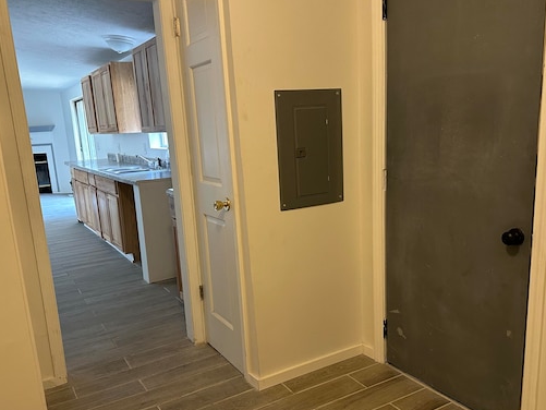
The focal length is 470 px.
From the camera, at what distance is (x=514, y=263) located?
73.8 inches

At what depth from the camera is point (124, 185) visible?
4.90 m

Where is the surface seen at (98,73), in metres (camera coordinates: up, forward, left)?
(1.70, 6.20, 2.26)

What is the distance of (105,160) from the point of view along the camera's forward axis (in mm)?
7837

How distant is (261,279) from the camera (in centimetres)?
237

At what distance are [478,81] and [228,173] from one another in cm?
117

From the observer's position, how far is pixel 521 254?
1.84 meters

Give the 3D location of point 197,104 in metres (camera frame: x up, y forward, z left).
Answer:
(0.55, 2.62, 0.41)

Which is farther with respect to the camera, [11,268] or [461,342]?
[461,342]

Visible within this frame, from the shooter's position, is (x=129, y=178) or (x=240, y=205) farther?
(x=129, y=178)

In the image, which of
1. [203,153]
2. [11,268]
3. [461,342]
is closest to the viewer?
[11,268]

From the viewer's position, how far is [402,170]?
232 cm

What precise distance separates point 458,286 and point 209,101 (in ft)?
4.92

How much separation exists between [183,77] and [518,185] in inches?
70.9

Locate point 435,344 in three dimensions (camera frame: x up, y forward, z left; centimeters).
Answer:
(-68, 229, -79)

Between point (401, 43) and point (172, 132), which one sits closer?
point (401, 43)

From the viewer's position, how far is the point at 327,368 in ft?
8.59

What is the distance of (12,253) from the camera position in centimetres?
178

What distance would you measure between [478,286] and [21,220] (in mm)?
2213

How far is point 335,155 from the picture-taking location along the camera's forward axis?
2489mm

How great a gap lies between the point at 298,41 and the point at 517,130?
3.50ft

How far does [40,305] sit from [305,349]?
145cm

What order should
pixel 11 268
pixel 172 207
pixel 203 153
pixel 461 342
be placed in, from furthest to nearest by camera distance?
pixel 172 207 → pixel 203 153 → pixel 461 342 → pixel 11 268
